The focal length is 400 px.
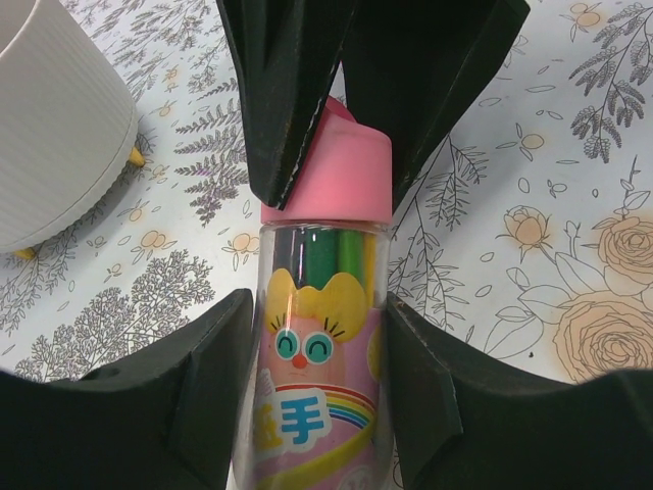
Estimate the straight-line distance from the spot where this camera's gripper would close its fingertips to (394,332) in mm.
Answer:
44

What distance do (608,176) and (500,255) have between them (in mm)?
59

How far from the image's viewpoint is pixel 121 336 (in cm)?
20.1

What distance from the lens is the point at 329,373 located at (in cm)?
10.7

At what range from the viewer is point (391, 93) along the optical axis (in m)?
0.142

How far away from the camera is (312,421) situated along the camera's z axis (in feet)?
0.347

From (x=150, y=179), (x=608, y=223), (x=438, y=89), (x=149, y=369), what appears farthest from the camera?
(x=150, y=179)

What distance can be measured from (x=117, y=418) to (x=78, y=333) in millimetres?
191

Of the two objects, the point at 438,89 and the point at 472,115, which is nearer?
the point at 438,89

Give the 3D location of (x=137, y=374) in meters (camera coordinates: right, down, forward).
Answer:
(-0.032, 0.022, 0.071)

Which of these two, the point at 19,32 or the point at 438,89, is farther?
the point at 19,32

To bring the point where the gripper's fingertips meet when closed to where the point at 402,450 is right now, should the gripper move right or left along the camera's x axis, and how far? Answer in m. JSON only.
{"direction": "right", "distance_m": 0.022}

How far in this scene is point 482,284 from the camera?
0.162m

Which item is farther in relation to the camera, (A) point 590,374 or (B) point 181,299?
(B) point 181,299

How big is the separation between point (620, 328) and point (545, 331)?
0.080 feet

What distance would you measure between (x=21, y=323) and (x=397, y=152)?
0.745 feet

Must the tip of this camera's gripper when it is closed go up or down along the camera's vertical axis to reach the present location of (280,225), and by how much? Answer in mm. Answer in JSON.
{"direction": "up", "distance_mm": 25}

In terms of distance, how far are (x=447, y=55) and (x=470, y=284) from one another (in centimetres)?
8.7

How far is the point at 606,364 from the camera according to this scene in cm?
13.7

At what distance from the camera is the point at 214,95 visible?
0.276 m

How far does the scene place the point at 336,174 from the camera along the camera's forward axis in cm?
11.2

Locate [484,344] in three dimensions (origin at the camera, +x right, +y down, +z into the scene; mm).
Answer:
(63, 36, 151)

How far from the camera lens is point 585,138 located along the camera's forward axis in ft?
0.591

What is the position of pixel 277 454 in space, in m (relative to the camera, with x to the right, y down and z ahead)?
(-0.011, 0.055, 0.107)

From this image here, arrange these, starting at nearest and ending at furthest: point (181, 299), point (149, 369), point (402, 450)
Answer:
1. point (149, 369)
2. point (402, 450)
3. point (181, 299)

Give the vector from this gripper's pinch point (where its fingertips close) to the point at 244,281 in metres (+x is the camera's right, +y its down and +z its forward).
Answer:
(-0.035, -0.002, 0.046)
